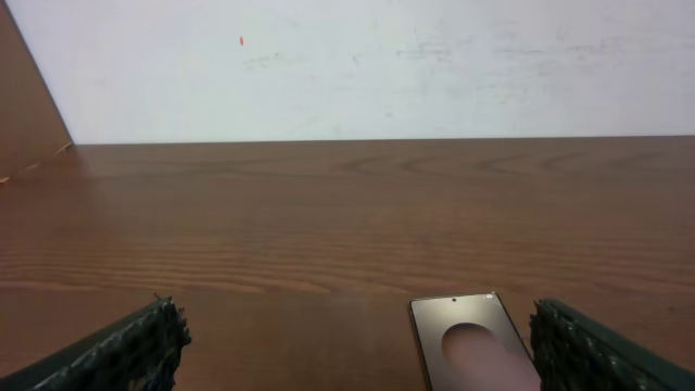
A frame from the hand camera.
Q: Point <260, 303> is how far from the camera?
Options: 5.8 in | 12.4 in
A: 12.4 in
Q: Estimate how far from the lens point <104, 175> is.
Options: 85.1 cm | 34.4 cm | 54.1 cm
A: 54.1 cm
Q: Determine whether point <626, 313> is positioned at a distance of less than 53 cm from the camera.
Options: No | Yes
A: Yes
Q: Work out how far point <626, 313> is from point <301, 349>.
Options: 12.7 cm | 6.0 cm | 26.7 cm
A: 26.7 cm
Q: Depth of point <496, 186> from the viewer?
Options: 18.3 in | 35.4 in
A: 18.3 in
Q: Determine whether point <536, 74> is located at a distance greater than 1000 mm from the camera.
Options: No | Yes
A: No
